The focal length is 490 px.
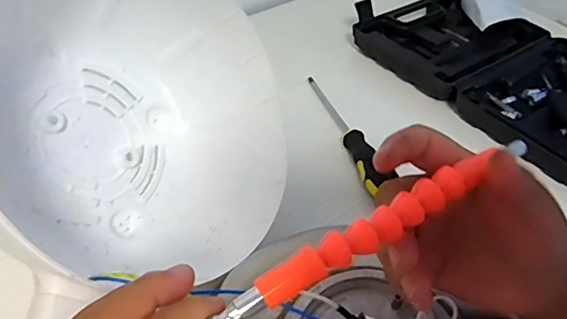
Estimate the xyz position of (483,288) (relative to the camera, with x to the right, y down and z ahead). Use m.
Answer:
(0.109, 0.070, 0.256)

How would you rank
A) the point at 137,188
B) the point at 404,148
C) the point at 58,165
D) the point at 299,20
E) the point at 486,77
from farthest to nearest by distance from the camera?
the point at 299,20 > the point at 486,77 > the point at 137,188 > the point at 58,165 > the point at 404,148

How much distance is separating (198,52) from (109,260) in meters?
0.191

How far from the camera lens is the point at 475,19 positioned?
66.4 cm

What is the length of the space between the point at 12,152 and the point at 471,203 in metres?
0.320

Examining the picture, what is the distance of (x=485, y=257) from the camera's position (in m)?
0.247

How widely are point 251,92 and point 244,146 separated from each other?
0.049 meters

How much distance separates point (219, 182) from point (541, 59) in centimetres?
41.3

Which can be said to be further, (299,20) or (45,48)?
(299,20)

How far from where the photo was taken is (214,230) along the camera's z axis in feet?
1.410

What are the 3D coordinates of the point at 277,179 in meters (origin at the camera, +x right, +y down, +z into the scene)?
(-0.005, 0.017, 0.413)

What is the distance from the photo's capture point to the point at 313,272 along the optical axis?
19.1cm

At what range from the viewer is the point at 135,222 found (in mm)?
430

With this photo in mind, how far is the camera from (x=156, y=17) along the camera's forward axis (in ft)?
1.394

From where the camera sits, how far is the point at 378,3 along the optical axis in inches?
31.36

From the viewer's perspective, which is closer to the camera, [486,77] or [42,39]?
[42,39]

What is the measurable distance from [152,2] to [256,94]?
0.112 meters

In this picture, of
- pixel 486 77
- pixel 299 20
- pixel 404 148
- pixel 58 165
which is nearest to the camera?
pixel 404 148

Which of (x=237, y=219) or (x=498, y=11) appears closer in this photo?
(x=237, y=219)

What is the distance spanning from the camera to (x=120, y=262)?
39.0cm

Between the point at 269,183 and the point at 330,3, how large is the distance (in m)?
0.426

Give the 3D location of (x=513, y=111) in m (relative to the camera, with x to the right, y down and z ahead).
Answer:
(0.256, -0.053, 0.531)

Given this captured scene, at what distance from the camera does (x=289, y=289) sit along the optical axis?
0.189 metres
